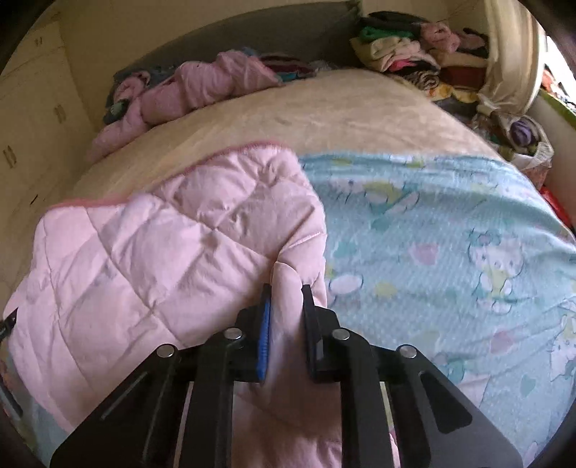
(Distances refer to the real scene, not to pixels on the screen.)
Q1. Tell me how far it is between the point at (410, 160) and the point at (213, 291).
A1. 33.2 cm.

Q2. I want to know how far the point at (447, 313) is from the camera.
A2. 14.6 cm.

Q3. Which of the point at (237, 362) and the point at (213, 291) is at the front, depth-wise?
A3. The point at (237, 362).

